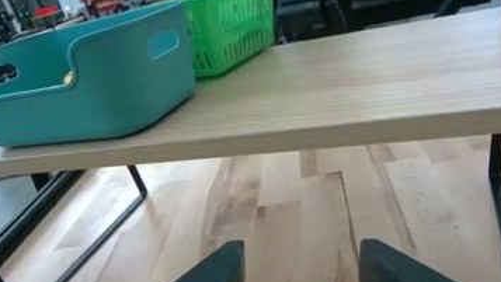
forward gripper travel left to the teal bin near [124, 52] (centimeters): 16.1
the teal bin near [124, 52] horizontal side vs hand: left
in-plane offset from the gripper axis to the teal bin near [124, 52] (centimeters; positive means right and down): (-8.8, -3.4)
